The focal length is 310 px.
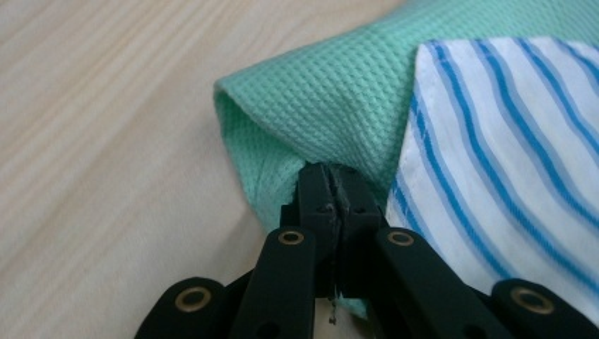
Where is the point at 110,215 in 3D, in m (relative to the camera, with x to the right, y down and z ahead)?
(-0.067, 0.016, 0.108)

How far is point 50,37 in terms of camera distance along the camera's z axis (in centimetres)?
12.4

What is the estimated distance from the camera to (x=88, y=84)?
4.72 inches

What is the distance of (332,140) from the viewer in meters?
0.09

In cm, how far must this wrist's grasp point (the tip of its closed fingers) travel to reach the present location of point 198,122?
5.5

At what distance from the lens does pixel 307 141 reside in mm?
90

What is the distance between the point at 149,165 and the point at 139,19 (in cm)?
6.6

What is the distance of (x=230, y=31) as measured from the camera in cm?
13.0

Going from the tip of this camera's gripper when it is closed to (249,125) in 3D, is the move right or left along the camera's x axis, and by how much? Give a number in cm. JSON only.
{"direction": "left", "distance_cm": 2.5}

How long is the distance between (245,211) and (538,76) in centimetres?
10.7

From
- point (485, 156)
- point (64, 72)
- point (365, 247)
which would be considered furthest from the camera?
point (64, 72)

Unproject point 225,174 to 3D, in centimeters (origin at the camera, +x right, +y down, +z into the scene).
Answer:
(-2.7, 0.2, 11.3)

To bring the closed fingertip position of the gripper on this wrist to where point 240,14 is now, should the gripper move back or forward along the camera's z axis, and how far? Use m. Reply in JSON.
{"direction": "forward", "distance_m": 0.019}

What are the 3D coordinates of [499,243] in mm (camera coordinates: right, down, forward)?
(61, 23, 93)

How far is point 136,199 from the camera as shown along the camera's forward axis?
0.359 ft

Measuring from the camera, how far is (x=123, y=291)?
0.334 feet

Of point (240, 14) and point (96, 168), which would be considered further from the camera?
point (240, 14)

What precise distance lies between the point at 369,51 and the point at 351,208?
4.5 cm

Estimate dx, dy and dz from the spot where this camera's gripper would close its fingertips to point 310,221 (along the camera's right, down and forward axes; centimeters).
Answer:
(-0.7, 0.5, -3.8)

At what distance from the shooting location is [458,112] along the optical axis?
0.10 m

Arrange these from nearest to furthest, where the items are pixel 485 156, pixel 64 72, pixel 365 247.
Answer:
pixel 365 247
pixel 485 156
pixel 64 72

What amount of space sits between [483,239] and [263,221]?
0.07 meters

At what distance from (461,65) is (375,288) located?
7.2cm

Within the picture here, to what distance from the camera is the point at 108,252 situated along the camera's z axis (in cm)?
10.5

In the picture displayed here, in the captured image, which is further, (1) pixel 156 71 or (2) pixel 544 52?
(1) pixel 156 71

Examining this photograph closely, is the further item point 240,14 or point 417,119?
point 240,14

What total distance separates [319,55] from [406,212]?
53mm
